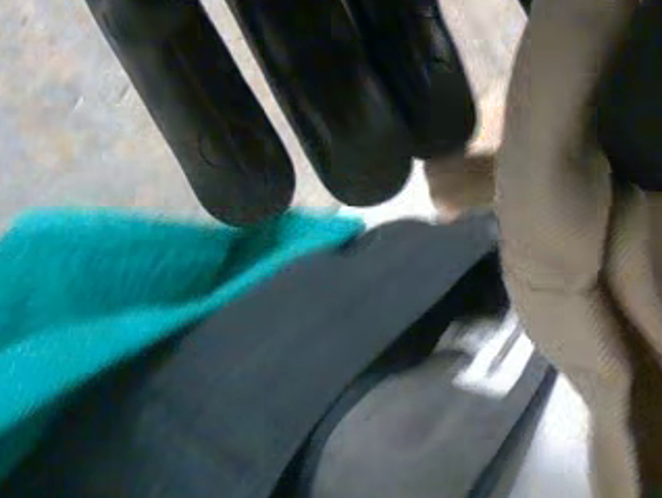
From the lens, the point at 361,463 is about 20.6 cm away.
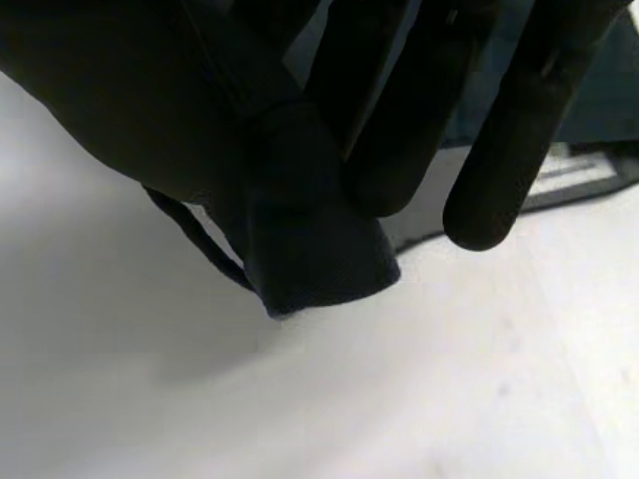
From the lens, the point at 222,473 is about 21.1 cm away.
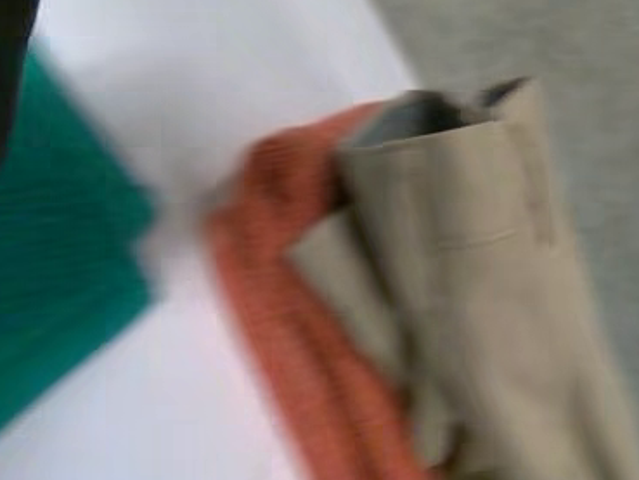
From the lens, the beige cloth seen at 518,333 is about 22.8 cm away.
